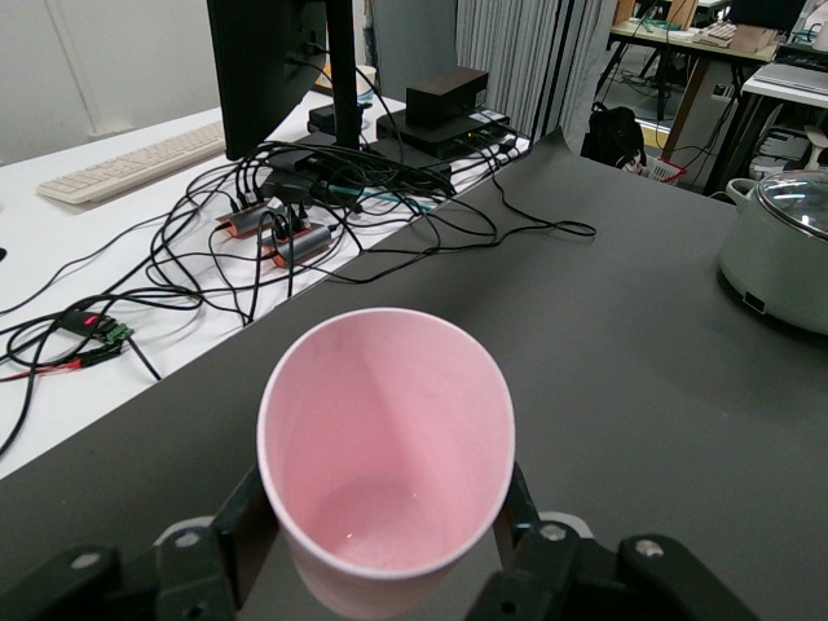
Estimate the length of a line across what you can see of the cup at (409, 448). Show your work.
Real span ≈ 6.7 cm
Edges: (270, 502), (512, 410)
Span in pixels = √((512 - 270)² + (502 - 410)²) = 259 px
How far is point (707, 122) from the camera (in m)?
2.470
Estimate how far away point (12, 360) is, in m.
0.573
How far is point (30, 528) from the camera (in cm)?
42.5
